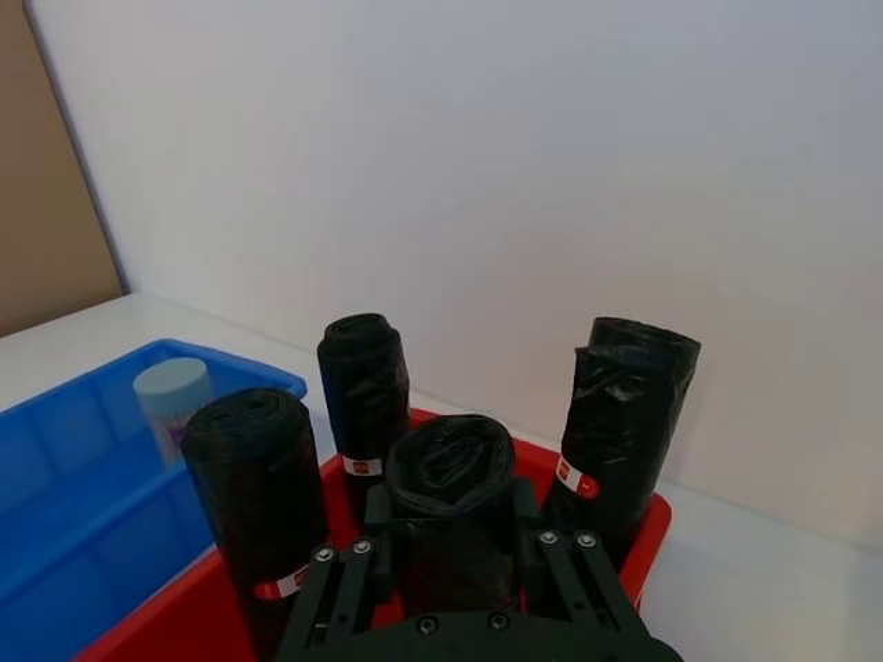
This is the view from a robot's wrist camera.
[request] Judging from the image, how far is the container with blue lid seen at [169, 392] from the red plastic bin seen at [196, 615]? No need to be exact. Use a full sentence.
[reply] In the real scene, the container with blue lid seen at [169, 392] and the red plastic bin seen at [196, 615] are separated by 0.17 meters, point to point.
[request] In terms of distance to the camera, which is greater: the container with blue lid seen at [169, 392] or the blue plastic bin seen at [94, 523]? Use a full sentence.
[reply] Comparing the blue plastic bin seen at [94, 523] and the container with blue lid seen at [169, 392], the more distant object is the container with blue lid.
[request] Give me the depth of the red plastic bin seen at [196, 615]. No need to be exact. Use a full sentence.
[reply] The red plastic bin seen at [196, 615] appears at a camera distance of 0.25 meters.
